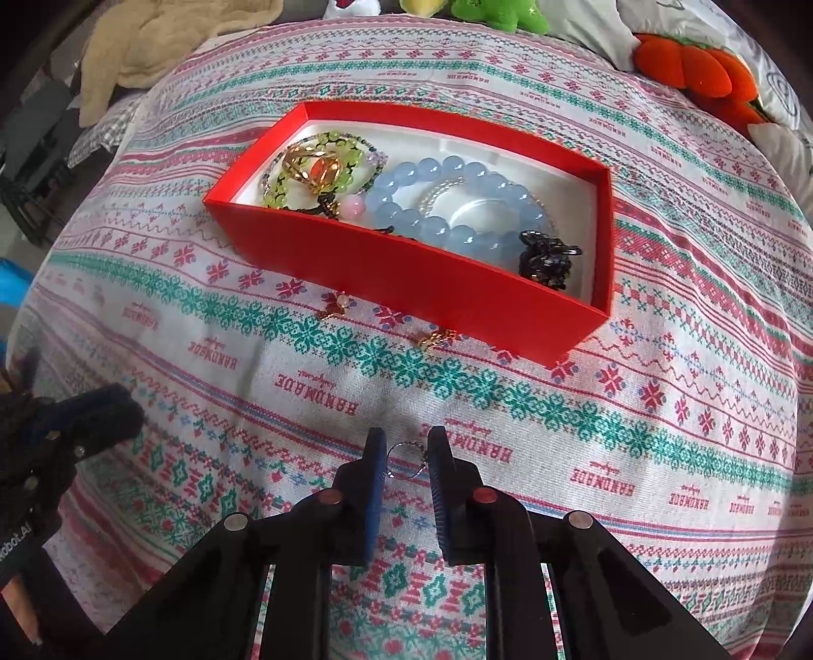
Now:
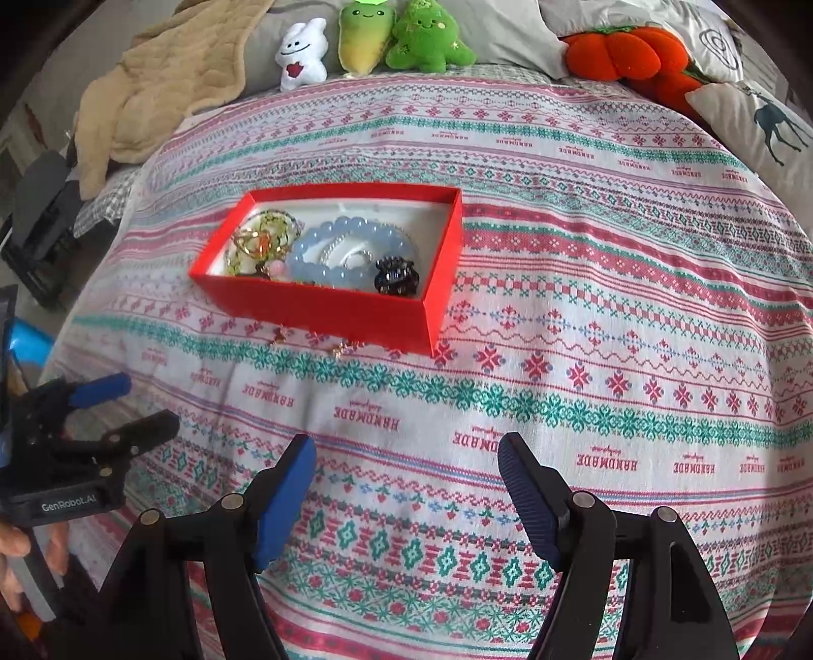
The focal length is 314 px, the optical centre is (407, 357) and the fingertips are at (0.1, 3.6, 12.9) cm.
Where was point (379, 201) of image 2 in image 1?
[497, 150]
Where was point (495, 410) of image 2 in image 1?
[612, 442]
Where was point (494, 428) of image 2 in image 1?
[609, 463]
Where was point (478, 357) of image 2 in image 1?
[602, 377]
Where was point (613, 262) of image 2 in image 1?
[707, 289]
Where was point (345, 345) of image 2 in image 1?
[436, 333]
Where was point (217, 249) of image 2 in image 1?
[249, 171]
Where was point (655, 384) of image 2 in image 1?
[729, 424]
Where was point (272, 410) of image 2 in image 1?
[322, 417]
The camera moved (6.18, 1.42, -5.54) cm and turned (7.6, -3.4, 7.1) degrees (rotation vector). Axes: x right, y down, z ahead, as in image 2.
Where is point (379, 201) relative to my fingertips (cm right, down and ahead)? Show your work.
Match in image 1: (497, 150)
Lens distortion: too large to triangulate
Estimated depth ≈ 19.5 cm
Right of the camera ≈ -1.9 cm
Down from the camera ≈ -10.6 cm
From the fingertips = (right, down, depth) − fingertips = (-1.9, -10.6, 19.5) − (0.1, 3.6, 12.9) = (-2.0, -14.2, 6.6) cm
Would closing now pinch that exact spot? no
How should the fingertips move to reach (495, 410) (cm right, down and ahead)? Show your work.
Match in image 1: (612, 442)
Lens distortion: too large to triangulate
Estimated depth ≈ 16.7 cm
Right of the camera = (x − centre x) × depth ÷ focal length = (495 − 407) × 16.7 ÷ 314 = 4.7 cm
Down from the camera = (y − centre y) × depth ÷ focal length = (410 − 357) × 16.7 ÷ 314 = 2.8 cm
From the fingertips = (right, down, depth) − fingertips = (4.7, 2.8, 16.7) − (0.1, 3.6, 12.9) = (4.6, -0.8, 3.8) cm
Would closing now pinch that exact spot? no
